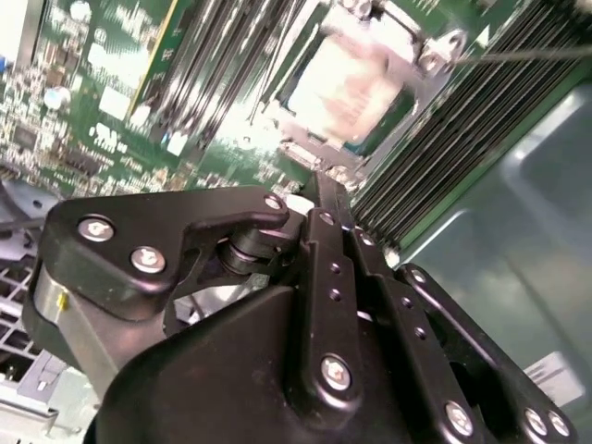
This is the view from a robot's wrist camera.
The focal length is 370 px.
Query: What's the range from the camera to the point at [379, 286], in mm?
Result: Maybe 101 millimetres.
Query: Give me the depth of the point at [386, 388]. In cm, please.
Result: Somewhere near 7.7 centimetres.
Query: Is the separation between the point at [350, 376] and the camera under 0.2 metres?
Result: yes
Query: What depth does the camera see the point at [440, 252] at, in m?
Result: 0.208 metres or so.
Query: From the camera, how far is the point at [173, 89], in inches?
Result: Maybe 7.0 inches.
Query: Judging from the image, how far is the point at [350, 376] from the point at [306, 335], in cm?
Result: Somewhere around 1.1 centimetres.
